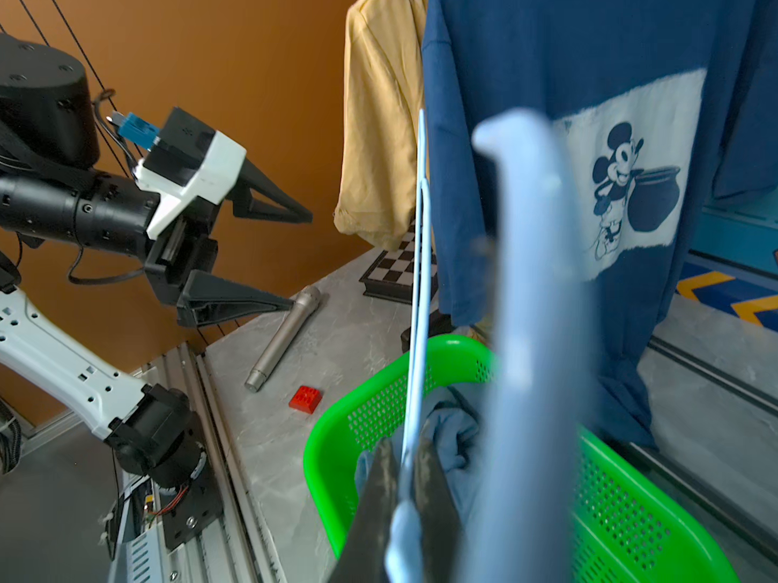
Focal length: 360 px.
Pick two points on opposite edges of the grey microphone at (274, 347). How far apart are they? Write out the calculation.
Real span ≈ 22.8 cm
Endpoints: (247, 387), (316, 288)
Apparent span = sqrt((316 - 247)^2 + (387 - 288)^2) = 121 px
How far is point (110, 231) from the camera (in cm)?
26.1
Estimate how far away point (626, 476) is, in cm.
33.7
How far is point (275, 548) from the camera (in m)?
0.44
